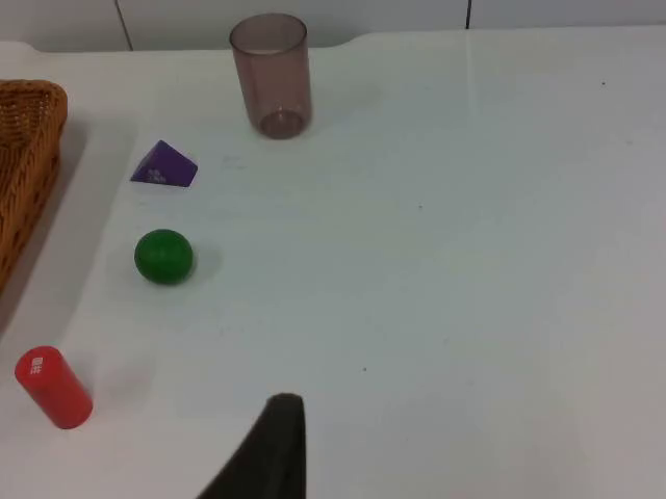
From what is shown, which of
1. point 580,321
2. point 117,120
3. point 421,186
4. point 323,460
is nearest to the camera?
point 323,460

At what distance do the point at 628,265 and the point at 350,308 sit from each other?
0.217 metres

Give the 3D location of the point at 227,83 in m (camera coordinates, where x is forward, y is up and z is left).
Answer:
(0.703, 0.203, 0.115)

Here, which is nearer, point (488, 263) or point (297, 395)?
point (297, 395)

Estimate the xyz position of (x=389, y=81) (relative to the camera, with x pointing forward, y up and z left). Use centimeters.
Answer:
(68.6, 20.1, -6.2)

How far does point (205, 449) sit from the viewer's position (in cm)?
41.5

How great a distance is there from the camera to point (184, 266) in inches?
19.70

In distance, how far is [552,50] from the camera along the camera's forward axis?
0.703m

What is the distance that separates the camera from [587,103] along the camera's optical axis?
63.5 centimetres

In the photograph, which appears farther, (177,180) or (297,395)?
(177,180)

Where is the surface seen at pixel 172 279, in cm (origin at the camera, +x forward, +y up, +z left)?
(49.9, -0.9, 12.5)

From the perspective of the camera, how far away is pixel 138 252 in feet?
1.602

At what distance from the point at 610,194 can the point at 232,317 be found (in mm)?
335

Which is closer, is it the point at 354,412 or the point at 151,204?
the point at 354,412

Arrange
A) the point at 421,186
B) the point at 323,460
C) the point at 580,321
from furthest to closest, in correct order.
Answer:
the point at 421,186
the point at 580,321
the point at 323,460

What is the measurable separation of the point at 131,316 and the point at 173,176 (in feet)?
0.504

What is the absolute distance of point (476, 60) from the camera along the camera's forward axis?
0.701 meters

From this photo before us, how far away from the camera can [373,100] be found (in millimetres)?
664

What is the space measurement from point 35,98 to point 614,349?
0.540 m

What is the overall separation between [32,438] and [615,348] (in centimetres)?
40.2

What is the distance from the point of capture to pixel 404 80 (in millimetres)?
685

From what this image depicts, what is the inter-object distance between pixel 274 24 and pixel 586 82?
1.062 feet

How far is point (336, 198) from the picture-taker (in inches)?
22.37
